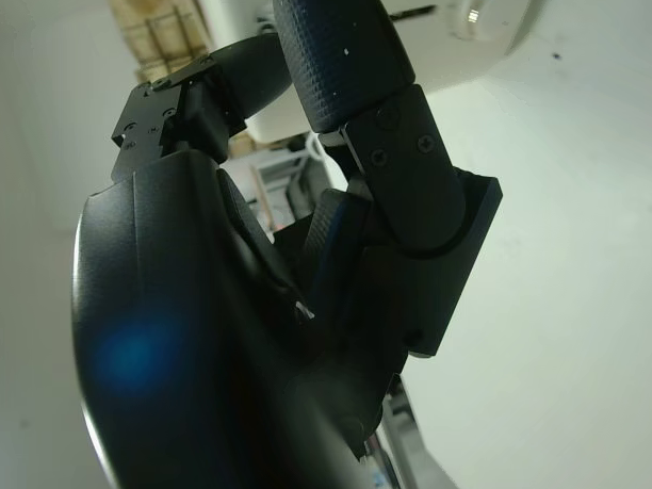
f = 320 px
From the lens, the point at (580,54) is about 16 centimetres away.
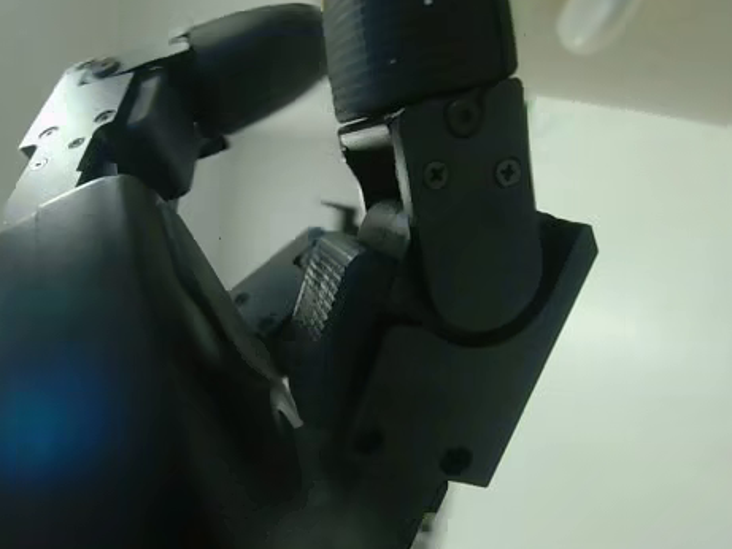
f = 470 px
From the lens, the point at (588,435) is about 33 centimetres away.
